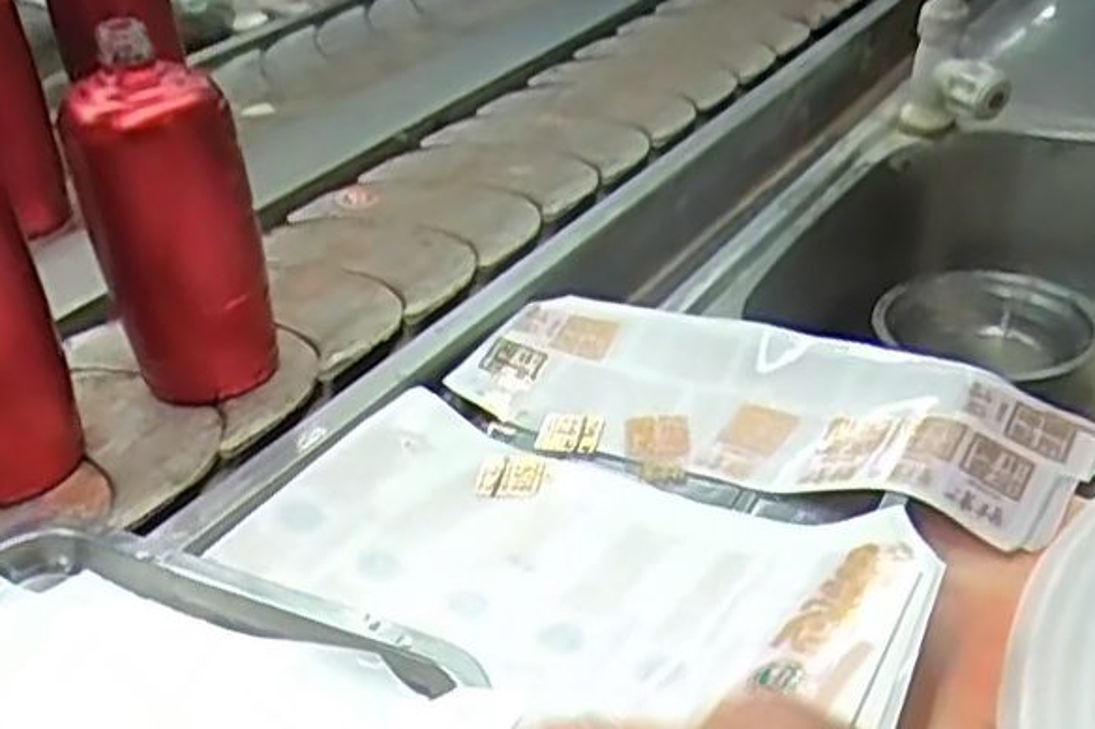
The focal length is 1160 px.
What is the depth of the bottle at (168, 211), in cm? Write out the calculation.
Endpoints: (118, 18), (215, 404)
True size: about 21.1 cm
Size in the image = sqrt((215 - 118)^2 + (404 - 18)^2) = 398 px
Depth = focal length * true size / size in the image = 1160 * 21.1 / 398 = 61.5 cm
